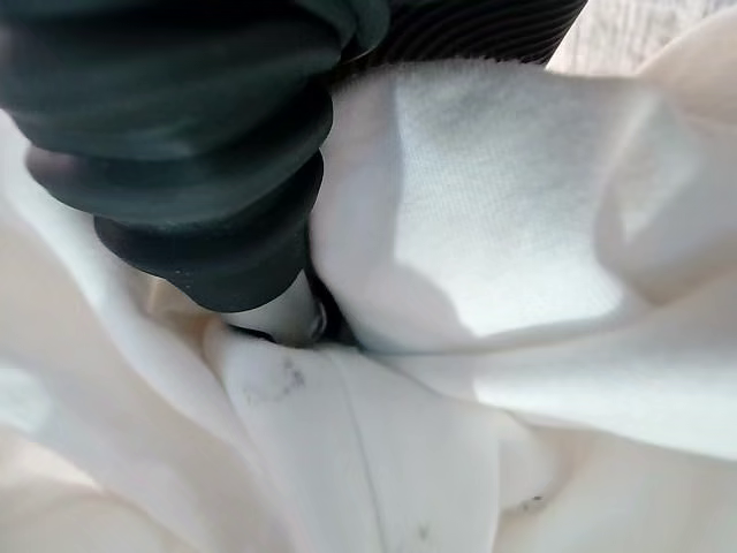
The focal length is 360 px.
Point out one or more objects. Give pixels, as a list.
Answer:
- cloth (494, 229)

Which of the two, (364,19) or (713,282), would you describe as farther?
(713,282)

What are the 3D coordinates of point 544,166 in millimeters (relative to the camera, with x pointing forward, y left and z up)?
(73, -38, 26)

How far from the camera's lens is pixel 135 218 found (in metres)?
0.06

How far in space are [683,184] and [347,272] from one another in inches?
3.01

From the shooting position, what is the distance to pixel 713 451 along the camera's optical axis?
8.3cm

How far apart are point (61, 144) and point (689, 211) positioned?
118 mm

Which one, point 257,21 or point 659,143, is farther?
point 659,143

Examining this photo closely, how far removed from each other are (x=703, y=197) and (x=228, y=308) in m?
0.10

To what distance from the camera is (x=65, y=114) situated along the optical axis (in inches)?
1.74

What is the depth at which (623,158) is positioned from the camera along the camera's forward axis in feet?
0.25

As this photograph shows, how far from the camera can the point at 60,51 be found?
1.56 inches

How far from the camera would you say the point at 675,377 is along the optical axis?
0.256ft

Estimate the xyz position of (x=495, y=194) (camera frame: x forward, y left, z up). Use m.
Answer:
(0.070, -0.027, 0.019)

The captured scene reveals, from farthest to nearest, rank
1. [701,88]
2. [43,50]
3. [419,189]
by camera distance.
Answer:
[701,88], [419,189], [43,50]

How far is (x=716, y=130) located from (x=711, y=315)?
0.04 metres

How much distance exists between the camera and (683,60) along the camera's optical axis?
0.364ft

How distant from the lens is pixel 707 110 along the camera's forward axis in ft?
0.32
